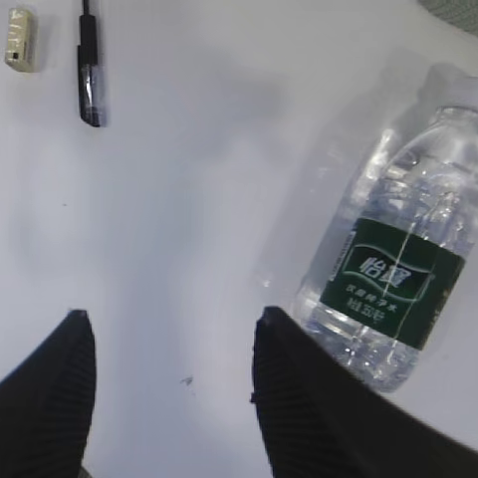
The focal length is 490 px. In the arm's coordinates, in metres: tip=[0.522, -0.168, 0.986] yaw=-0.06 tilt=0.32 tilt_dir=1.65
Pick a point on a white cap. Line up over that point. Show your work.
White cap: at (470, 92)
Spot straight below the gripper: (177, 225)
Gap right in the image ≈ 0.159 m
Gap up in the image ≈ 0.078 m
Image right, in the arm's axes = (cos(yaw), sin(yaw)) = (cos(-0.06), sin(-0.06)) = (0.998, -0.060)
Image up, in the arm's axes = (-sin(yaw), cos(yaw)) = (0.060, 0.998)
Move = gap right × image right + gap up × image up = 0.159 × (0.998, -0.060) + 0.078 × (0.060, 0.998) = (0.163, 0.068) m
Goal = tip + move = (0.522, -0.168) + (0.163, 0.068) = (0.685, -0.100) m
Length of the move = √(0.163² + 0.068²) = 0.177 m
Lined up before moving (within 0.02 m)? 0.177 ≥ 0.02, so no
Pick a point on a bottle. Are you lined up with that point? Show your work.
Bottle: at (373, 311)
Spot straight below the gripper: (177, 225)
Gap right in the image ≈ 0.102 m
Gap up in the image ≈ -0.037 m
Image right, in the arm's axes = (cos(yaw), sin(yaw)) = (cos(-0.06), sin(-0.06)) = (0.998, -0.060)
Image up, in the arm's axes = (-sin(yaw), cos(yaw)) = (0.060, 0.998)
Move = gap right × image right + gap up × image up = 0.102 × (0.998, -0.060) + (-0.037) × (0.060, 0.998) = (0.100, -0.043) m
Goal = tip + move = (0.522, -0.168) + (0.100, -0.043) = (0.622, -0.211) m
Length of the move = √(0.100² + (-0.043)²) = 0.109 m
Lined up (within 0.02 m)? 0.109 ≥ 0.02, so no
